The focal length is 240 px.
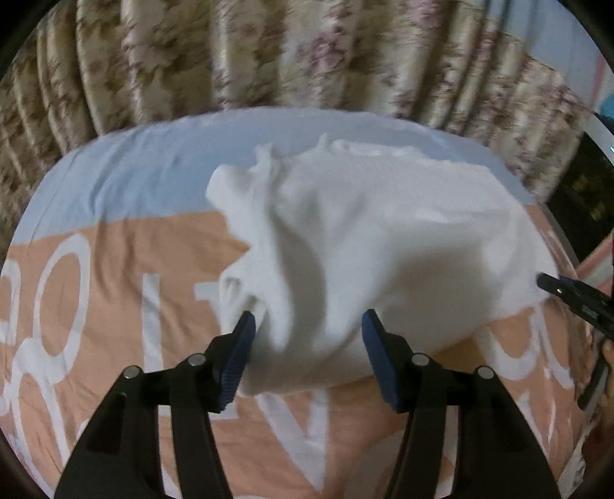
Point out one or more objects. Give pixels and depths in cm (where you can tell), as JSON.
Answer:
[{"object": "bedspread", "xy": [115, 306], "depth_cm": 13.9}, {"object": "pale blue band", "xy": [153, 165]}, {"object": "white knit garment", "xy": [364, 230]}]

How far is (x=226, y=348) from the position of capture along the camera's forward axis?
83mm

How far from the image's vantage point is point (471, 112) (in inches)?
20.70

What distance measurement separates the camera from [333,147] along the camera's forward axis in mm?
279

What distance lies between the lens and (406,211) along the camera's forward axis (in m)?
0.204

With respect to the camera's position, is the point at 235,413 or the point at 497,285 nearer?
the point at 235,413

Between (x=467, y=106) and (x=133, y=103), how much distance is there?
0.891m

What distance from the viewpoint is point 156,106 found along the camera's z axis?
39.2 centimetres

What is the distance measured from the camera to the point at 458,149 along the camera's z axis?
0.383 metres

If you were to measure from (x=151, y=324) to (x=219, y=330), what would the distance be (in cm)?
5.4

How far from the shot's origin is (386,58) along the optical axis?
0.427 meters

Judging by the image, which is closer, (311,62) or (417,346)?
(417,346)

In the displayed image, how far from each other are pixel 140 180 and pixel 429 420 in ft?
1.055

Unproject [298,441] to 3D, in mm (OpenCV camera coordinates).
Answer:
(-5, 117, 112)

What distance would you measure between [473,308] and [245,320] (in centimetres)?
18.7

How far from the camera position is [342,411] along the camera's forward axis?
0.414ft

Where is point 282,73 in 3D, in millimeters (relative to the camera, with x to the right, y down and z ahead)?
(-65, -468, 484)

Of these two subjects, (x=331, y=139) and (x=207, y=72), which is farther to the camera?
(x=207, y=72)
